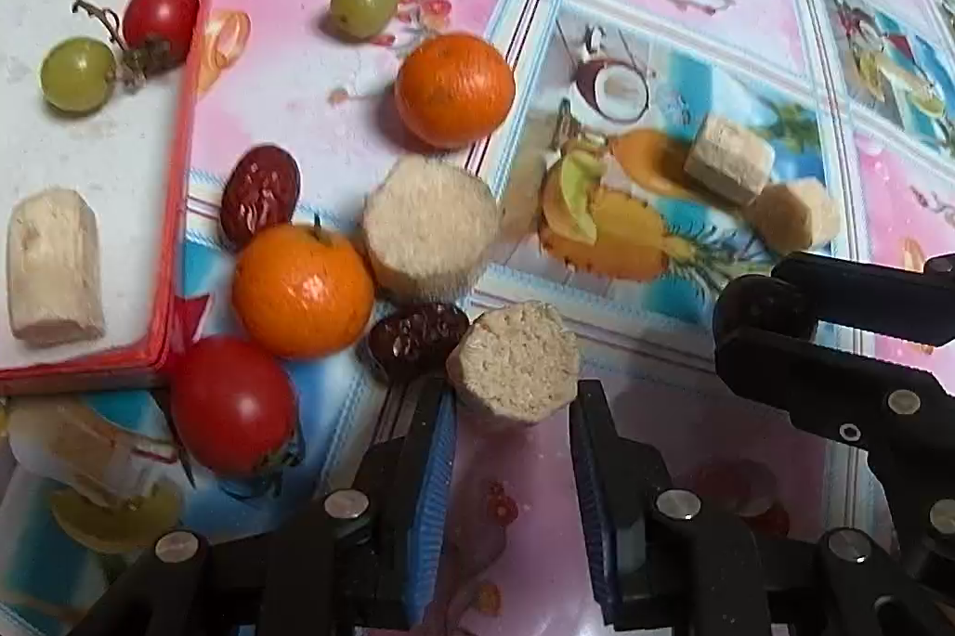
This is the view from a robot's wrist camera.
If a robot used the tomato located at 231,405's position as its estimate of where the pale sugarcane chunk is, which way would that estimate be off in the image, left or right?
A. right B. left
B

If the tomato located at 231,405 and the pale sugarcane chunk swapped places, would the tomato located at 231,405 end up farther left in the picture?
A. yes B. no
B

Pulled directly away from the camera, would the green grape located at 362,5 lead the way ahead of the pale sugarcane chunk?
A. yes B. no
A

